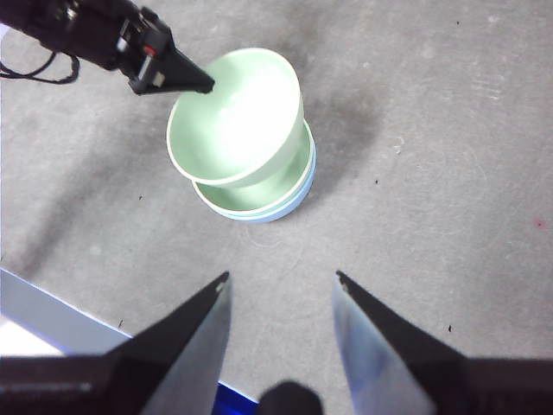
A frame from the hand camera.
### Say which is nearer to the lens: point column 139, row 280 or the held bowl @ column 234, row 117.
The held bowl @ column 234, row 117.

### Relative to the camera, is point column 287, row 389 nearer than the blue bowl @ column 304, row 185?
Yes.

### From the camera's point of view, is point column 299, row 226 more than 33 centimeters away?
Yes.

